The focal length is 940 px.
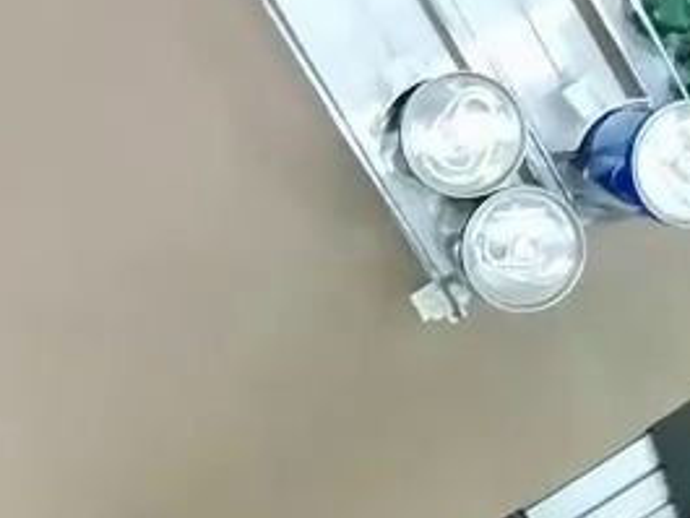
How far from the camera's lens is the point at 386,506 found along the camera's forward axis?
526 mm

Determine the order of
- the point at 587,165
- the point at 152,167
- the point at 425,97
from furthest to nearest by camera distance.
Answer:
the point at 152,167
the point at 587,165
the point at 425,97

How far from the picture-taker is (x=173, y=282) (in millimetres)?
510

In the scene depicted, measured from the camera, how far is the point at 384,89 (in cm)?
49.5

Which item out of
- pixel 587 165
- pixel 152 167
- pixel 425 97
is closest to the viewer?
pixel 425 97

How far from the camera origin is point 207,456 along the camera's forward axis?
1.708 ft

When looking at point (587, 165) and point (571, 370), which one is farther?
point (571, 370)

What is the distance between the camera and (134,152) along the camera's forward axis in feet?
1.649

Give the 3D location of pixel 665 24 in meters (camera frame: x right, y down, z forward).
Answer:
(0.155, -0.118, 0.434)

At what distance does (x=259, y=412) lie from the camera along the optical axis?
0.518 meters

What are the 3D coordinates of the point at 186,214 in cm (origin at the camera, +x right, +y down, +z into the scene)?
(-8.7, -2.5, 50.6)

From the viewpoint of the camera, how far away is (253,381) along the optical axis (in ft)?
1.694

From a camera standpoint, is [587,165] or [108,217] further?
[108,217]

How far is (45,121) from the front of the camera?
500mm

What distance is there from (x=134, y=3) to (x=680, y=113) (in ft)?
0.966

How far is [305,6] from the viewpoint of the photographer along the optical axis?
0.490 metres

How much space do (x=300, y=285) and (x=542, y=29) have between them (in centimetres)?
19.1

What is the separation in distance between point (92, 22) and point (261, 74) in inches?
3.90

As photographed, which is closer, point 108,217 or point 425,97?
point 425,97

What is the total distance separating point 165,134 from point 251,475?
19.6cm

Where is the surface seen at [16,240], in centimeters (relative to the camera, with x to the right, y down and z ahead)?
(-18.4, -1.2, 50.6)

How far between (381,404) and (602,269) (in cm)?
14.6

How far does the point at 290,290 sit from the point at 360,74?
4.81 inches
